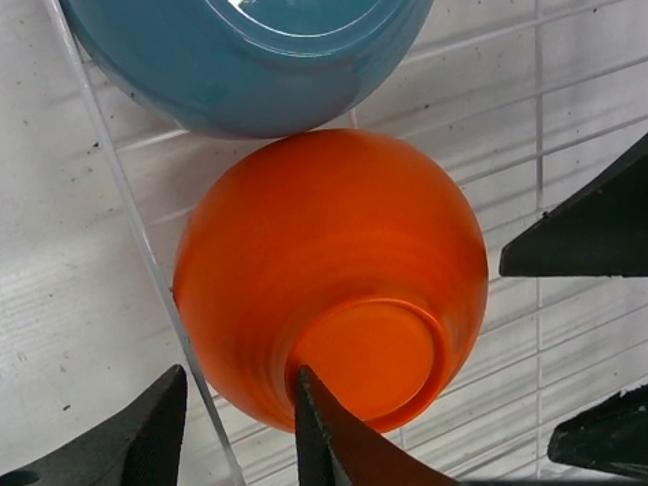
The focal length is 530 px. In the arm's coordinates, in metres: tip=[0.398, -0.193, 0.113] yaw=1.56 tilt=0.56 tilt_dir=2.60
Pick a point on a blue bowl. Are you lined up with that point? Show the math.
Blue bowl: at (237, 59)
Spot straight below the gripper: (218, 371)
Offset right in the picture ≈ 0.005 m
Offset up in the picture ≈ 0.088 m
Picture right, in the arm's axes = (cos(yaw), sin(yaw)) = (cos(1.56), sin(1.56)) = (0.011, 1.000)
Picture up, in the arm's axes = (-sin(yaw), cos(yaw)) = (-1.000, 0.011)
Move = offset right * picture right + offset up * picture up = 0.005 * (0.011, 1.000) + 0.088 * (-1.000, 0.011) = (-0.088, 0.006) m
New position = tip + move = (0.398, -0.193) + (-0.088, 0.006) = (0.310, -0.187) m
Length of the move = sqrt((-0.088)^2 + 0.006^2) = 0.088 m
Lined up (within 0.02 m)? 0.088 >= 0.02, so no
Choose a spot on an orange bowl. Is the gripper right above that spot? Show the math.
Orange bowl: at (331, 253)
Spot straight below the gripper: (218, 371)
Offset right in the picture ≈ 0.029 m
Offset up in the picture ≈ 0.039 m
Picture right, in the arm's axes = (cos(yaw), sin(yaw)) = (cos(1.56), sin(1.56)) = (0.011, 1.000)
Picture up, in the arm's axes = (-sin(yaw), cos(yaw)) = (-1.000, 0.011)
Move = offset right * picture right + offset up * picture up = 0.029 * (0.011, 1.000) + 0.039 * (-1.000, 0.011) = (-0.039, 0.029) m
New position = tip + move = (0.398, -0.193) + (-0.039, 0.029) = (0.359, -0.164) m
Length of the move = sqrt((-0.039)^2 + 0.029^2) = 0.049 m
Lined up (within 0.02 m)? 0.049 >= 0.02, so no
